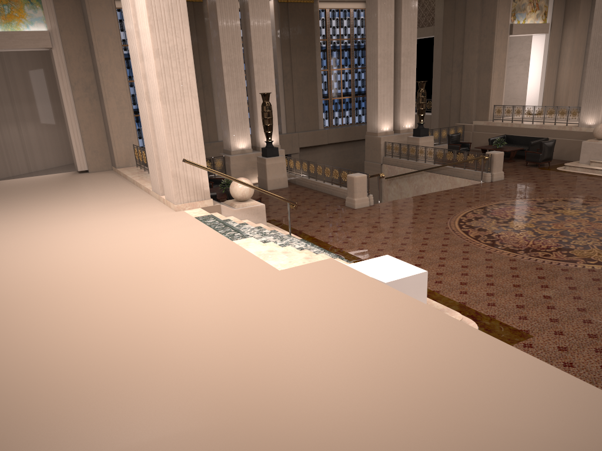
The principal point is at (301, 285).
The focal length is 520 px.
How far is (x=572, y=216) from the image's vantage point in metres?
11.3

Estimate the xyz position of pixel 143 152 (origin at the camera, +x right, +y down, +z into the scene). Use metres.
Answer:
(-4.02, -3.39, 13.23)

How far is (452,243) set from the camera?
10057 millimetres

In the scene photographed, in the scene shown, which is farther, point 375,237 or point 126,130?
point 126,130

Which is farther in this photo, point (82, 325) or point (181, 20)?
point (181, 20)

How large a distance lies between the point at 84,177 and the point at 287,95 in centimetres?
1274

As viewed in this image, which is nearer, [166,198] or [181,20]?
[181,20]

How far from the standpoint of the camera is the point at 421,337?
15.2 ft

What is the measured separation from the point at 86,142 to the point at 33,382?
1185cm

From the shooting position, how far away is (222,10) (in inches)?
596

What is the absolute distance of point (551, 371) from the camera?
4.00 meters

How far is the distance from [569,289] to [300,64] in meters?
19.5

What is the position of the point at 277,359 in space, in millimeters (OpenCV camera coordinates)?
(-198, 633, 4415)

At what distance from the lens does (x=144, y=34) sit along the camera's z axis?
29.0 feet

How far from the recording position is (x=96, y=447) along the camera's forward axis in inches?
136

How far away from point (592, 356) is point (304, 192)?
10.4 meters

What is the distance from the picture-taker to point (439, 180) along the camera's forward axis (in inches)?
660

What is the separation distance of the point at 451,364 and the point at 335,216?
28.4 ft

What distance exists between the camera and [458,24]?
2076 centimetres

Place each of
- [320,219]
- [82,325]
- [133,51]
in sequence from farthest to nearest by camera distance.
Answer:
[320,219], [133,51], [82,325]

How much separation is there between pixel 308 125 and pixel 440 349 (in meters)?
22.2

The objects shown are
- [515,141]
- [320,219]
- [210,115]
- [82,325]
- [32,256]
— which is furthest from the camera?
[210,115]

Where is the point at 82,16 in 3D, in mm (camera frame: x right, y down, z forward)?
(-5711, -7001, 13507)
